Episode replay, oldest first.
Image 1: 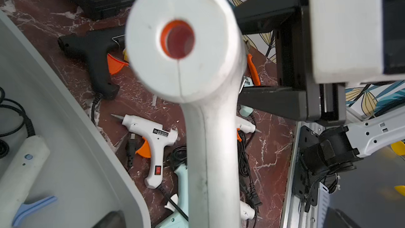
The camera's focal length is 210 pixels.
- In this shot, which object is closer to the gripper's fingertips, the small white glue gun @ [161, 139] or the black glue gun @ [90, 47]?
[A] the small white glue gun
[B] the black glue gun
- [A]
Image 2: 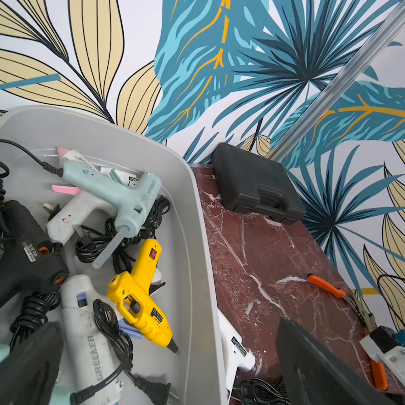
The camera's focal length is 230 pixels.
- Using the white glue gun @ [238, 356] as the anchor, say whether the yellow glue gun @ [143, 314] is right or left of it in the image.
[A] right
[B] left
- [B]
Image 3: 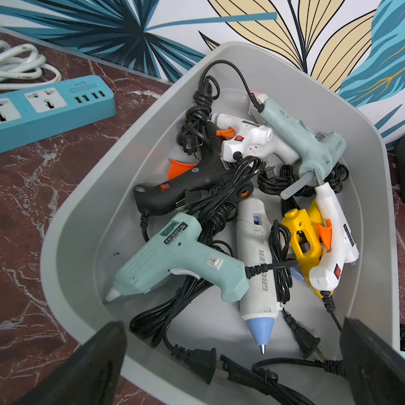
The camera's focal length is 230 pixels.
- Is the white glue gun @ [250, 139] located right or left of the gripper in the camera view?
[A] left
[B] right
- [B]
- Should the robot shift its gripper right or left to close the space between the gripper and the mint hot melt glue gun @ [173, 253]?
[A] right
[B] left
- [B]
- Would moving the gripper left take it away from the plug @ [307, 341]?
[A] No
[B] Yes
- [B]
